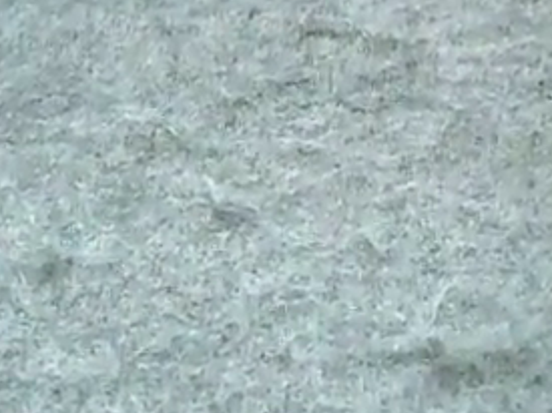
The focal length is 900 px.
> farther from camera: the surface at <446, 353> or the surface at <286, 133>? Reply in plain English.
Measured from the camera, the farther of the surface at <446, 353> and the surface at <286, 133> is the surface at <286, 133>.
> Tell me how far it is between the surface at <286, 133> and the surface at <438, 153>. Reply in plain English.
Taking depth into account, the surface at <286, 133> and the surface at <438, 153> are 3.3 cm apart.
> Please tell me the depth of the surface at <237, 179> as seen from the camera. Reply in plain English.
The distance from the camera to the surface at <237, 179> is 19.3 cm.
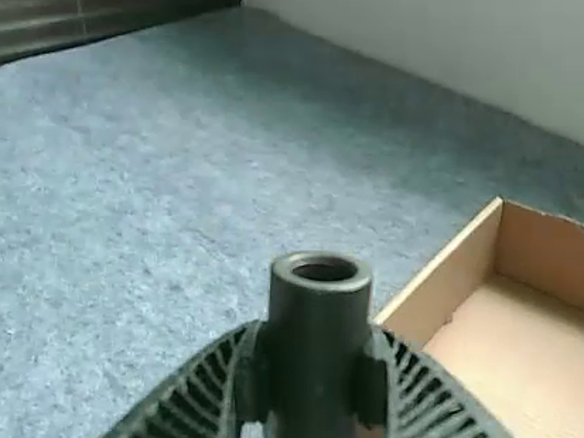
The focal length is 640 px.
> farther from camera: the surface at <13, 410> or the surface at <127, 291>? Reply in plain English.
Measured from the camera, the farther of the surface at <13, 410> and the surface at <127, 291> is the surface at <127, 291>.
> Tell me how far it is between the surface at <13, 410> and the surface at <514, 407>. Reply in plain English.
Taking depth into account, the surface at <13, 410> and the surface at <514, 407> are 23.4 cm apart.
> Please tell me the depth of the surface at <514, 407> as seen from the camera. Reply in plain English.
The distance from the camera to the surface at <514, 407> is 29.3 cm.
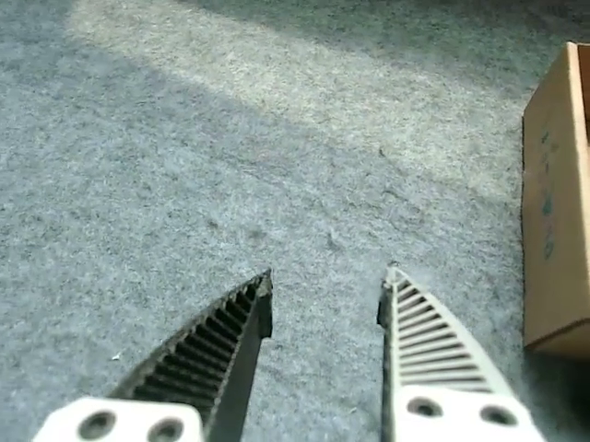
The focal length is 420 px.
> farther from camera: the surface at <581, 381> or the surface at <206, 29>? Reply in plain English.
Measured from the camera, the farther of the surface at <581, 381> and the surface at <206, 29> is the surface at <206, 29>.
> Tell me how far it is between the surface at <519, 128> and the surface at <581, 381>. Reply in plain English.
Taking depth into account, the surface at <519, 128> and the surface at <581, 381> are 14.7 cm apart.
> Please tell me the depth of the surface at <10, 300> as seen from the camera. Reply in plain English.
The distance from the camera to the surface at <10, 300> is 19.8 cm.
